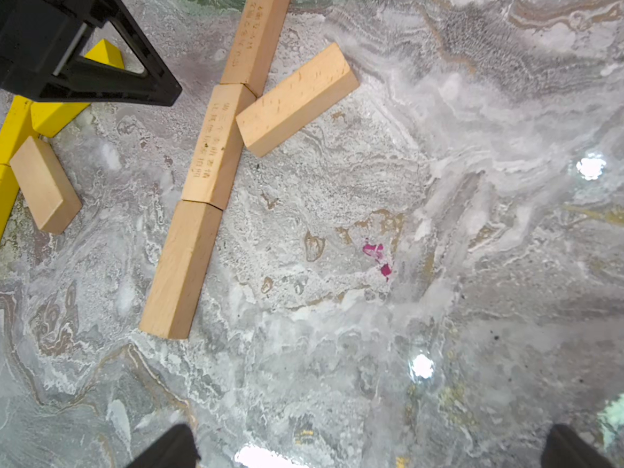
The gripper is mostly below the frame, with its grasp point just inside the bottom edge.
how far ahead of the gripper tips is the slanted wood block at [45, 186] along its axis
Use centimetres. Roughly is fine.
20

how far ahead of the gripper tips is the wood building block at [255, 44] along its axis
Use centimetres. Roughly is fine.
20

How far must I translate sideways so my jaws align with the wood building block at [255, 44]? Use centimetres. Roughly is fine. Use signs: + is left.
7

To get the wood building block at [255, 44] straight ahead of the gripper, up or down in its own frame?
up

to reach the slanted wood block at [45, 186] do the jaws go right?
no

